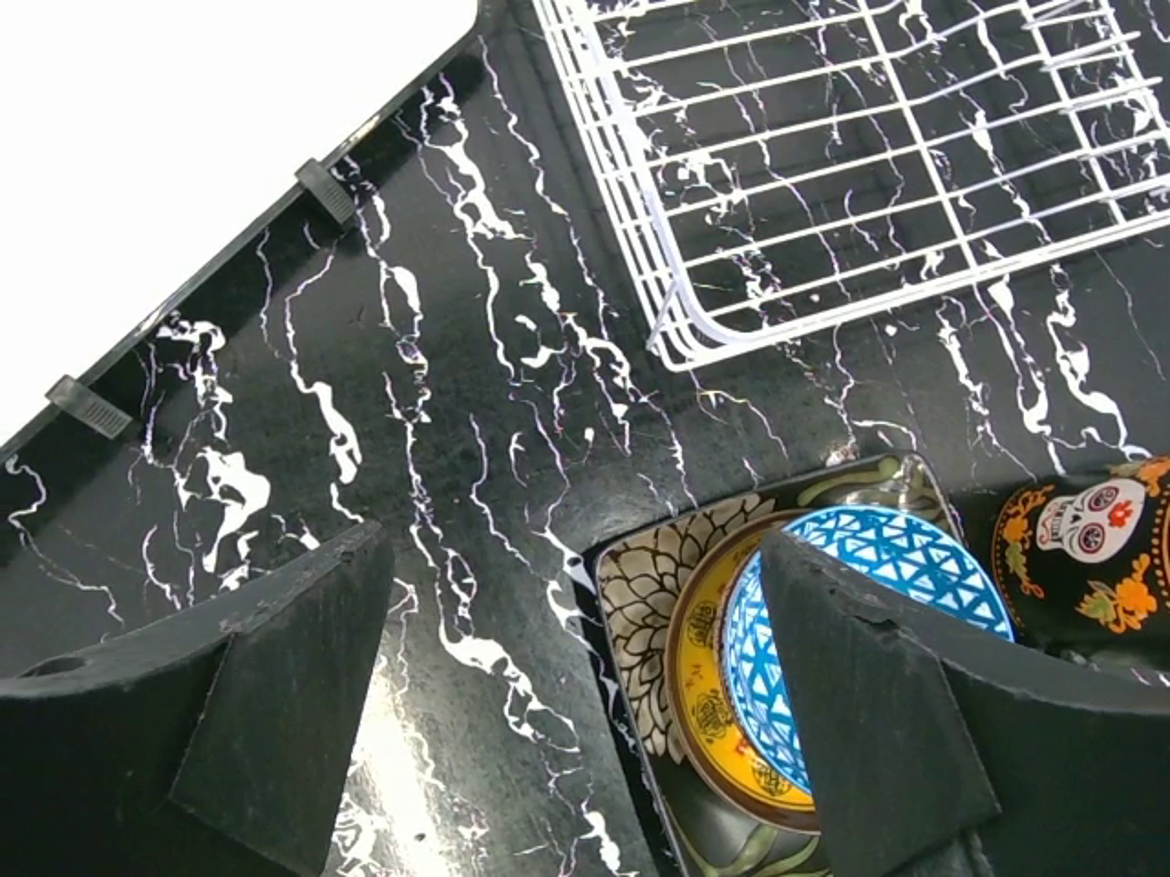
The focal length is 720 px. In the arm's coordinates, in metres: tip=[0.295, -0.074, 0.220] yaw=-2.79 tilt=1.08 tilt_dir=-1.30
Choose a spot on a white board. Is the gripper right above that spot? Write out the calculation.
White board: pixel (159, 119)
Going straight down, the gripper lands at: (518, 569)
Error right in the picture ≈ -0.165 m
Error up in the picture ≈ 0.185 m
Picture right, in the arm's axes = (cos(yaw), sin(yaw)) = (cos(-2.79), sin(-2.79)) = (-0.939, -0.344)
Picture up, in the arm's axes = (-sin(yaw), cos(yaw)) = (0.344, -0.939)
Move = error right · picture right + error up · picture up = -0.165 · (-0.939, -0.344) + 0.185 · (0.344, -0.939) = (0.219, -0.117) m
Target = tip + move = (0.295, -0.074) + (0.219, -0.117) = (0.514, -0.191) m
Length of the move = √(0.219² + (-0.117)²) = 0.248 m
Lined up (within 0.02 m)? 0.248 ≥ 0.02, so no
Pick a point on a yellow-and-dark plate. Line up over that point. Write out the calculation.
Yellow-and-dark plate: pixel (721, 753)
Going straight down, the gripper lands at: (518, 569)
Error right in the picture ≈ 0.096 m
Error up in the picture ≈ -0.085 m
Picture right, in the arm's axes = (cos(yaw), sin(yaw)) = (cos(-2.79), sin(-2.79)) = (-0.939, -0.344)
Picture up, in the arm's axes = (-sin(yaw), cos(yaw)) = (0.344, -0.939)
Move = error right · picture right + error up · picture up = 0.096 · (-0.939, -0.344) + (-0.085) · (0.344, -0.939) = (-0.119, 0.047) m
Target = tip + move = (0.295, -0.074) + (-0.119, 0.047) = (0.176, -0.027) m
Length of the move = √((-0.119)² + 0.047²) = 0.128 m
Lined up to begin with (within 0.02 m)? 0.128 ≥ 0.02, so no
